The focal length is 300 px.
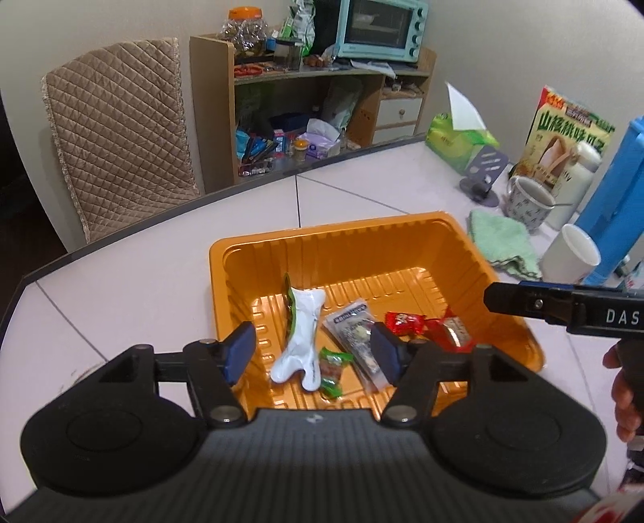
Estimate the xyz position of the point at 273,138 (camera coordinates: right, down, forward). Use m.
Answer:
(-0.151, -0.424, 1.032)

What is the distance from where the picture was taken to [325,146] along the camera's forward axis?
41.86 inches

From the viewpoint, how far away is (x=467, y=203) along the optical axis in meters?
0.486

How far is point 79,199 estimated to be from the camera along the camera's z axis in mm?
733

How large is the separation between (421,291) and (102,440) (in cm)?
34.4

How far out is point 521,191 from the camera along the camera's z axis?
415 mm

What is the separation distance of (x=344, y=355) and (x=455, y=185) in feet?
1.375

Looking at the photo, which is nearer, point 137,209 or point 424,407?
point 424,407

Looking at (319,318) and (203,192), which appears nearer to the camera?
(319,318)

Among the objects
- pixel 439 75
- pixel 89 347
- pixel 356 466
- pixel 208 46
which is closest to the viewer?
pixel 356 466

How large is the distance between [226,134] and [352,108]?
558 millimetres

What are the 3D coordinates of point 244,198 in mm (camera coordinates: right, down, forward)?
(-103, -81, 426)

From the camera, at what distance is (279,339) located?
0.933 ft

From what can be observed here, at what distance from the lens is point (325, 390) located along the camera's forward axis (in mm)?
242

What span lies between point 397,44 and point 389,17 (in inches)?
5.29

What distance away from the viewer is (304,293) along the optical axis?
317mm

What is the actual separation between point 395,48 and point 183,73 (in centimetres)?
84.6

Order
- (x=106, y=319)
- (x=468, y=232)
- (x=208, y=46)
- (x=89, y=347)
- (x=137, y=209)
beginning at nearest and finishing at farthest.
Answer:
(x=89, y=347), (x=106, y=319), (x=468, y=232), (x=208, y=46), (x=137, y=209)

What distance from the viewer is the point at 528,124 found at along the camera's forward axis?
0.831m

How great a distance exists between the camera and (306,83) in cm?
120.9

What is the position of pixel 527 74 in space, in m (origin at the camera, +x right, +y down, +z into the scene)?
(0.764, -0.647, 0.727)

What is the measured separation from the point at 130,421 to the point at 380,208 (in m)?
0.430

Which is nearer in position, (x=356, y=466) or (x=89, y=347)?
(x=356, y=466)
